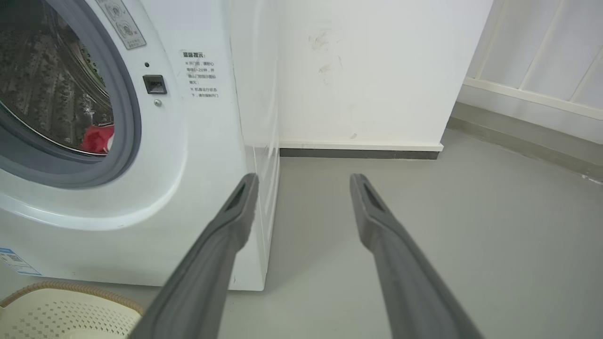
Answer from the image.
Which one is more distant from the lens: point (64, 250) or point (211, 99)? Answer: Farther: point (64, 250)
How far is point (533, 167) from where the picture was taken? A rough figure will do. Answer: 957 millimetres, roughly.
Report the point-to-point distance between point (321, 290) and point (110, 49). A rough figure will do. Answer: Somewhere around 583 millimetres.
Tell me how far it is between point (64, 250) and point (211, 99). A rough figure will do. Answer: About 483 millimetres apart.
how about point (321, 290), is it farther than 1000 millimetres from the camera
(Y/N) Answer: N
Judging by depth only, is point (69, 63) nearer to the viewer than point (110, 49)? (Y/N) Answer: N
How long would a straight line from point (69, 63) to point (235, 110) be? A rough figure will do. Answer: I get 666 millimetres.
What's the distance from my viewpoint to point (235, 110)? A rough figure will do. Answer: Maybe 272 millimetres.
